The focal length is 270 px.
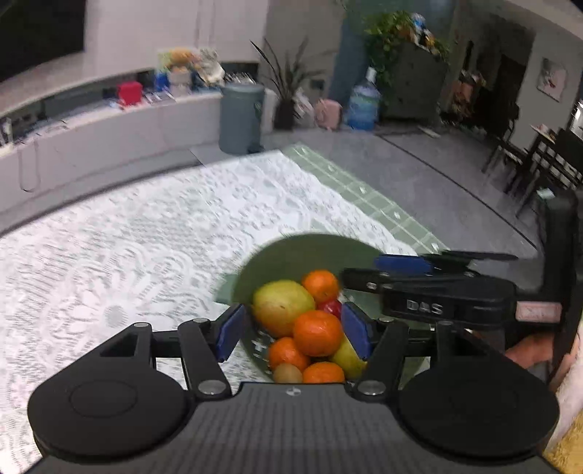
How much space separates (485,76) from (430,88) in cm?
236.5

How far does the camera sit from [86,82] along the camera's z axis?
39.69 inches

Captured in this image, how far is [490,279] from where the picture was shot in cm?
13.9

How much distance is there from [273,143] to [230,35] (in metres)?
0.843

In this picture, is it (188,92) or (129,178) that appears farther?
(188,92)

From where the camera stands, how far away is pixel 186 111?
1341 mm

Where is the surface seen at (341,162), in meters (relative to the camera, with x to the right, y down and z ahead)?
(0.311, -0.517, 1.671)

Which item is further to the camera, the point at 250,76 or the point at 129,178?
the point at 250,76

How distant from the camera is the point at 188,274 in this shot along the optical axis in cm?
34.4

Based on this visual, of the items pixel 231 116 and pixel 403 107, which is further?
pixel 403 107

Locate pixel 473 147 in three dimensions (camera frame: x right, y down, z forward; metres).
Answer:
(2.486, -1.314, 2.978)

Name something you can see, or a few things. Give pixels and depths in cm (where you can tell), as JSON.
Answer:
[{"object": "white lace cloth", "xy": [128, 255]}, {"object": "big yellow-green pear", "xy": [282, 306], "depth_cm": 26.2}, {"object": "green bowl", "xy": [292, 252], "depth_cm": 30.8}, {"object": "top orange", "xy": [317, 333], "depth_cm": 23.0}]

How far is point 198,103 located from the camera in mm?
1355

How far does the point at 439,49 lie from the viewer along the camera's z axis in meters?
2.320

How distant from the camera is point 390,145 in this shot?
6.918 ft

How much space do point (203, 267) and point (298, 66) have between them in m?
1.839

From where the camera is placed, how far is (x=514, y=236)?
4.768ft

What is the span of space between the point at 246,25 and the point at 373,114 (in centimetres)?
136.5
